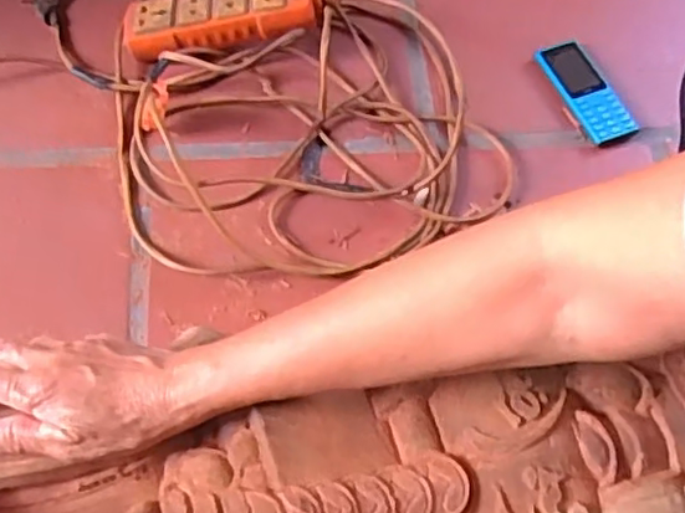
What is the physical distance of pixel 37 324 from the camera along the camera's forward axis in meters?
0.65

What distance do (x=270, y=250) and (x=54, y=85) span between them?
0.29 m

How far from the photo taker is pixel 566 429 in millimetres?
426

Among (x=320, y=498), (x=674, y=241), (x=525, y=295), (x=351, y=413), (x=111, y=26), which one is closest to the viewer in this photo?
(x=674, y=241)

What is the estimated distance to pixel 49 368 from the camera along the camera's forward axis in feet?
1.43

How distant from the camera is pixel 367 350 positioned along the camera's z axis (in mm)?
374

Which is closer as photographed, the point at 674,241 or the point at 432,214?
the point at 674,241

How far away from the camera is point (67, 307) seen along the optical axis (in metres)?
0.66

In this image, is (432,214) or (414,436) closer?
(414,436)

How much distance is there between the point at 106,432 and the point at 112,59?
1.545 ft

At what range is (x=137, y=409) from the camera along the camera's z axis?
421 mm

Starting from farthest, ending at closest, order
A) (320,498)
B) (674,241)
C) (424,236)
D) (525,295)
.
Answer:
(424,236) > (320,498) > (525,295) > (674,241)

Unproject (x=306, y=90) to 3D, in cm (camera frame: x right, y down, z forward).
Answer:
(-3.7, -17.1, 76.7)

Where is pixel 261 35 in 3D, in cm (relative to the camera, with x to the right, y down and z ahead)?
(-8.1, -22.0, 74.0)

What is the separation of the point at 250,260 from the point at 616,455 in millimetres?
358

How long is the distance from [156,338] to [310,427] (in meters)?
0.27

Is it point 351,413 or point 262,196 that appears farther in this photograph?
point 262,196

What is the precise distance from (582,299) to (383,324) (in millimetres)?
93

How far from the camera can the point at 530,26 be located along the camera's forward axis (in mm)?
859

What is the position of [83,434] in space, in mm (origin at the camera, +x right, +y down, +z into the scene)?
(-146, 100, 420)

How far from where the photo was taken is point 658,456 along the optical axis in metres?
0.43

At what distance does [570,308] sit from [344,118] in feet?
1.52

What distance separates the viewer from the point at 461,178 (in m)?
0.76
